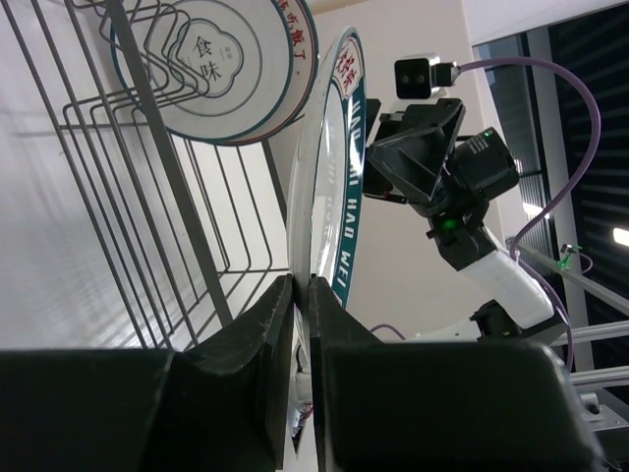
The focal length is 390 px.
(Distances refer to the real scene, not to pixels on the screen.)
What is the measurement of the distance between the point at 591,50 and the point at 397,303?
3.234m

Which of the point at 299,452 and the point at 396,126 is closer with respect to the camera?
the point at 396,126

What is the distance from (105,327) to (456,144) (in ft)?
1.275

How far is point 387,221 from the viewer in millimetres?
1057

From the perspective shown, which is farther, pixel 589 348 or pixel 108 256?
pixel 589 348

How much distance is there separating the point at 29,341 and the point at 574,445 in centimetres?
29.8

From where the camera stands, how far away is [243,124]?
0.420 metres

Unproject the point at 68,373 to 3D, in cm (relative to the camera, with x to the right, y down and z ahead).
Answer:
(-2.1, 1.2, 3.3)

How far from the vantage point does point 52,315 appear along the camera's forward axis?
0.261m

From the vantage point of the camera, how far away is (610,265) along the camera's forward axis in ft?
11.063

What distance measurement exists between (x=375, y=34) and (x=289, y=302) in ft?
3.581

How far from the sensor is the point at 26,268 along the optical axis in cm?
24.9

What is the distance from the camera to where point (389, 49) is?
1.038 meters

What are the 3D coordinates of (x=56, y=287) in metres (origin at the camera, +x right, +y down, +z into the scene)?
(-0.184, 0.036, 0.268)

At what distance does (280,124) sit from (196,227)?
21.1cm

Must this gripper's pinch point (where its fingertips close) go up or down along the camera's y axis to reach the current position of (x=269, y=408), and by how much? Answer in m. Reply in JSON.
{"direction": "down", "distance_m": 0.023}

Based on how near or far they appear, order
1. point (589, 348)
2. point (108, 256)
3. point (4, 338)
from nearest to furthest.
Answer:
point (4, 338)
point (108, 256)
point (589, 348)

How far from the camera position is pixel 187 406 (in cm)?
4.6

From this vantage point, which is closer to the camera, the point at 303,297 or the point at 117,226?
the point at 303,297

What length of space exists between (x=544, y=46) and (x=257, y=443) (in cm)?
406.0

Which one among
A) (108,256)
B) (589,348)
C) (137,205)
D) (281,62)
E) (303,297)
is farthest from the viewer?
(589,348)

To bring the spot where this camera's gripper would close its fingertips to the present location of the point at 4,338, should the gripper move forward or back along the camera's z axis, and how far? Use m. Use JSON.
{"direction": "forward", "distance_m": 0.077}

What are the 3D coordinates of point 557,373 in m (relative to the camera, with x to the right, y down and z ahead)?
(0.021, 0.012, 0.033)

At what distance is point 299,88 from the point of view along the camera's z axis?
1.393ft

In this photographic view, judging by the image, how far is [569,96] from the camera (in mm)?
3283

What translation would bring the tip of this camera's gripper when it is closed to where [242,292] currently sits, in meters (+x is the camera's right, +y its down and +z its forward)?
(-0.108, 0.067, 0.436)

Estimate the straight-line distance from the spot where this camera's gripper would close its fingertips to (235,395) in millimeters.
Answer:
92
